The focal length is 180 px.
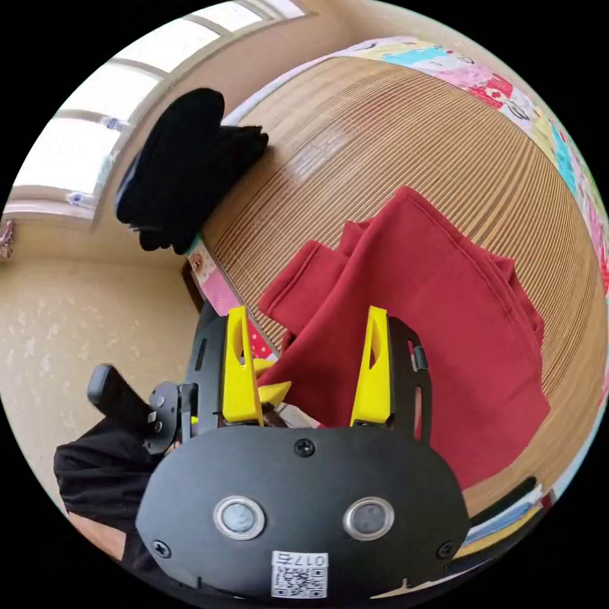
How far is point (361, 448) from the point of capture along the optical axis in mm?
43

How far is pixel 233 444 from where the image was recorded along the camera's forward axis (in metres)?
0.04

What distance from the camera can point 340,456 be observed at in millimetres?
42

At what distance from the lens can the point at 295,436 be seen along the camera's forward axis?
0.05 metres

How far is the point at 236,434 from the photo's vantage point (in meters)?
0.05

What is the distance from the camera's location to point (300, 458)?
0.04 meters
